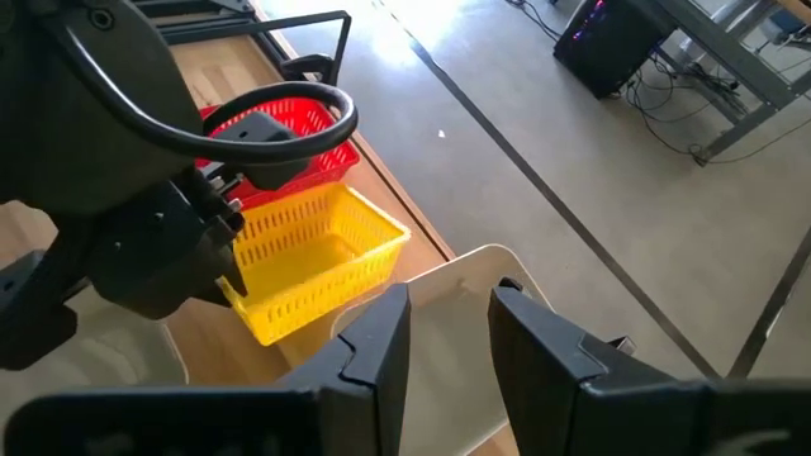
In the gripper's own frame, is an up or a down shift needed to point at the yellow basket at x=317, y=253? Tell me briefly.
The gripper should go down.
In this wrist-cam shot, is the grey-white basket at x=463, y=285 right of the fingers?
yes
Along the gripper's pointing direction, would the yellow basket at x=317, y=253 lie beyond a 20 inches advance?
no
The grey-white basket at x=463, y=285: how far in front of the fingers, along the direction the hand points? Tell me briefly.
I'd say 12.1 inches.
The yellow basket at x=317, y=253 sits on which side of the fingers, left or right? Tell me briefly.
Pretty sure it's left.
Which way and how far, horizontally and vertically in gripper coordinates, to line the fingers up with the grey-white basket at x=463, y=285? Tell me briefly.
It's 1.7 inches right and 6.3 inches down.
